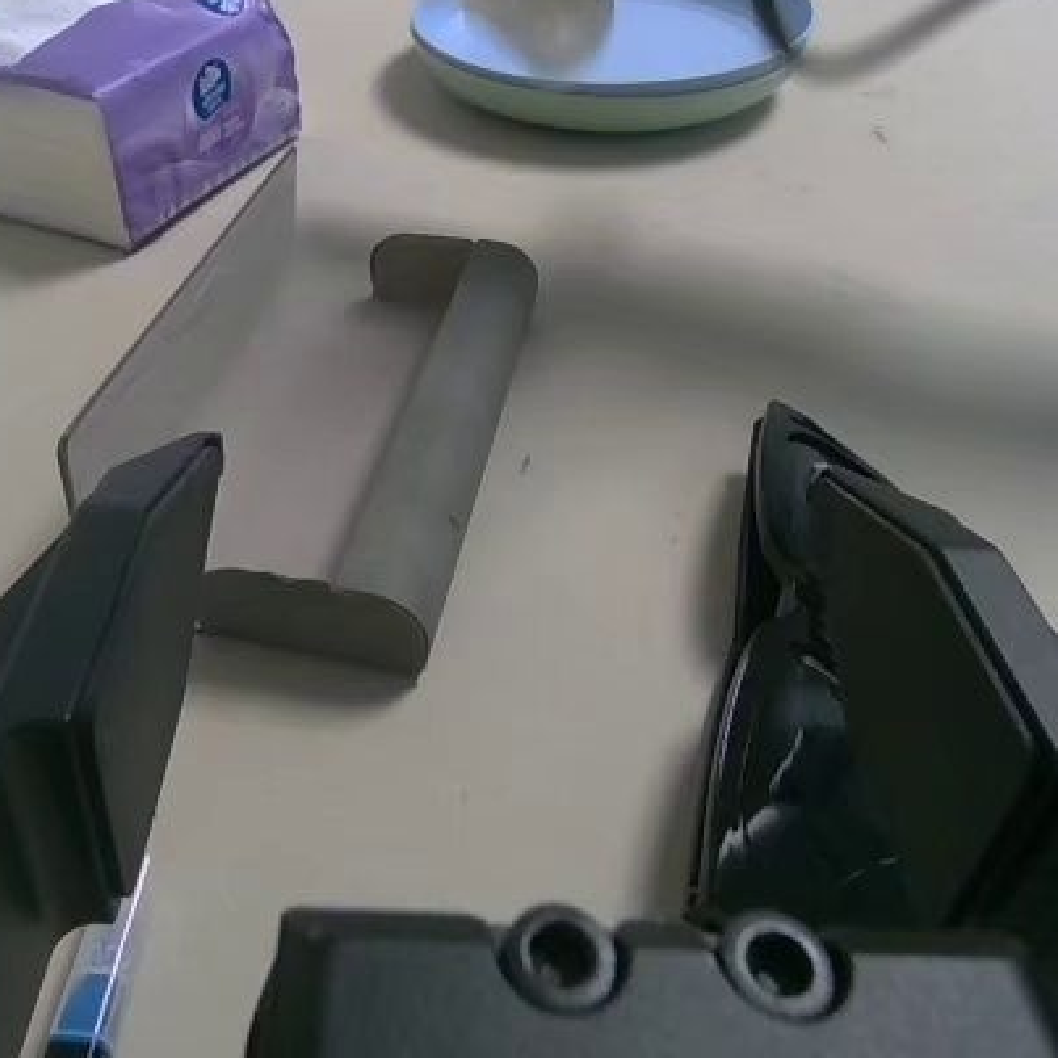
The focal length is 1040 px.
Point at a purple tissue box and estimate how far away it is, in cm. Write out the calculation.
Pixel: (98, 137)
Endpoints: (88, 15), (153, 234)
Apparent size = √((153 − 88)² + (234 − 15)²) = 228 px
Real size ≈ 8.6 cm
Distance from the camera = focal length × real size / apparent size = 1040 × 8.6 / 228 = 39.2 cm
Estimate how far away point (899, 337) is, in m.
0.347
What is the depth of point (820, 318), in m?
0.356
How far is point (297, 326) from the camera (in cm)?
35.7
